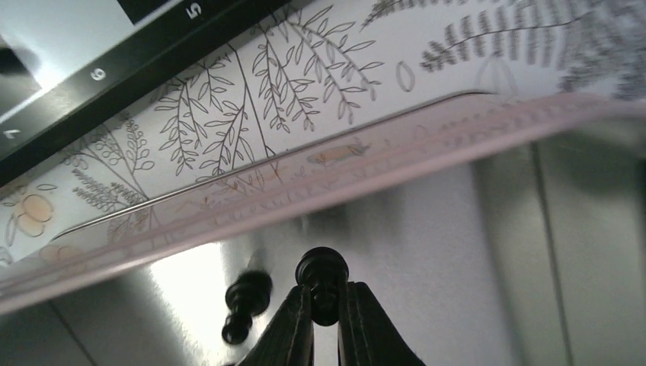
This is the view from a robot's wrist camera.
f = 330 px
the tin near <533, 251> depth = 12 cm
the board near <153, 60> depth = 9 cm
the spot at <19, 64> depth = 9 cm
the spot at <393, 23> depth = 10 cm
